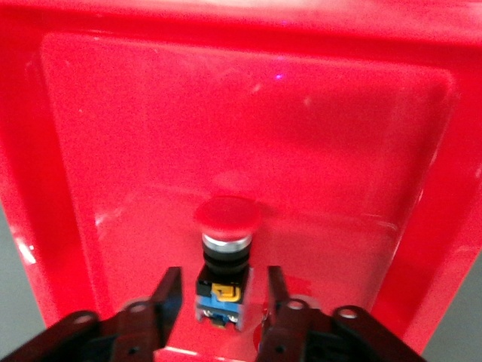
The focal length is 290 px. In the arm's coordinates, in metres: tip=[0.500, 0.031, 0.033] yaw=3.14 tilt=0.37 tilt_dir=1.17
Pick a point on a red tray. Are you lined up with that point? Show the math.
Red tray: at (226, 113)
Where the gripper would land: (225, 294)
Error right in the image ~ -0.002 m
Error up in the image ~ 0.095 m
Image right, in the arm's axes = (cos(yaw), sin(yaw)) = (cos(3.14), sin(3.14)) = (-1.000, 0.002)
Image up, in the arm's axes = (-sin(yaw), cos(yaw)) = (-0.002, -1.000)
Move = error right * image right + error up * image up = -0.002 * (-1.000, 0.002) + 0.095 * (-0.002, -1.000) = (0.002, -0.095) m
Goal = tip + move = (0.500, 0.031) + (0.002, -0.095) = (0.502, -0.064) m
Distance to move = sqrt(0.002**2 + (-0.095)**2) = 0.095 m
Lined up (within 0.02 m)? 0.095 >= 0.02, so no
